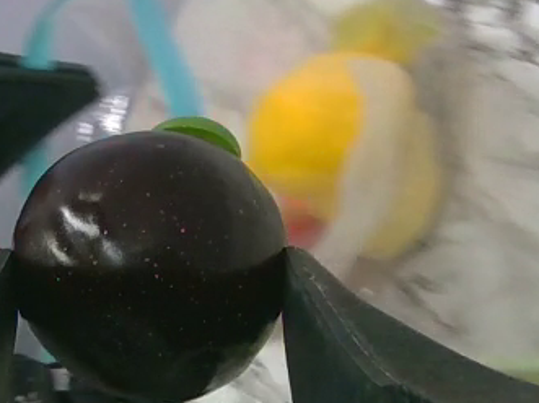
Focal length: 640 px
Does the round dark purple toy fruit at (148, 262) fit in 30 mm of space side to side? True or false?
False

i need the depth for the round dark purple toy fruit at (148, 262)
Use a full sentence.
In camera coordinates, the round dark purple toy fruit at (148, 262) has a depth of 126 mm.

